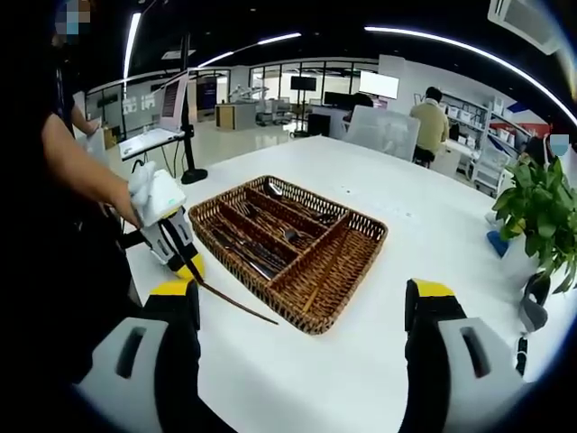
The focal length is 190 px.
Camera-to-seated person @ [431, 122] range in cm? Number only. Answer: 167
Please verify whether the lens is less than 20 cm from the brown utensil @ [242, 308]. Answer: no
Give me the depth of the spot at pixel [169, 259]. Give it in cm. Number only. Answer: 24
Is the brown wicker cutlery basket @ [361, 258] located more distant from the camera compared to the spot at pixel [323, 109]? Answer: no
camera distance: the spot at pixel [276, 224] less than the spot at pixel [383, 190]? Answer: yes
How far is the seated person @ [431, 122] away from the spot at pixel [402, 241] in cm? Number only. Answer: 206
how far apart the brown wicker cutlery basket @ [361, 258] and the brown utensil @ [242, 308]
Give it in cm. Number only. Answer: 24
